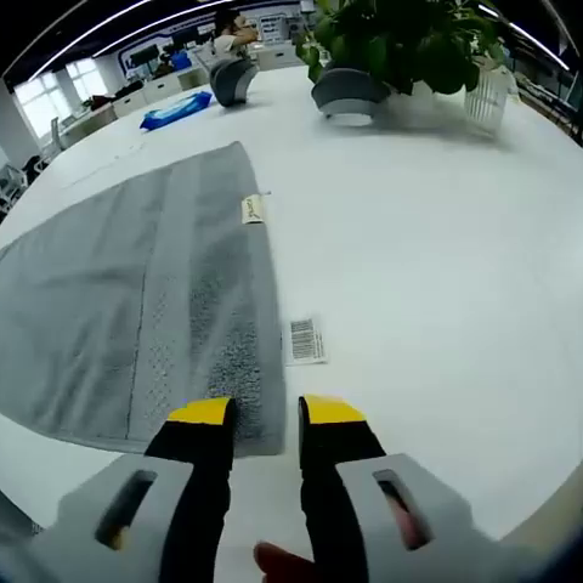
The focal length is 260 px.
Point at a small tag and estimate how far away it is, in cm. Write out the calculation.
Location: (303, 333)
Endpoints: (287, 343), (322, 339)
Apparent span = √((322 - 287)² + (343 - 339)²) = 35 px
Actual span ≈ 2.0 cm
Distance from the camera = focal length · actual span / apparent span = 260 · 2.0 / 35 = 14.9 cm
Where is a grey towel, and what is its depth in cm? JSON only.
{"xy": [128, 310], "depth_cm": 18.3}
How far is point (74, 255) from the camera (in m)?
0.251
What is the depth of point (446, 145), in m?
0.241
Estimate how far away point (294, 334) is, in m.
0.148
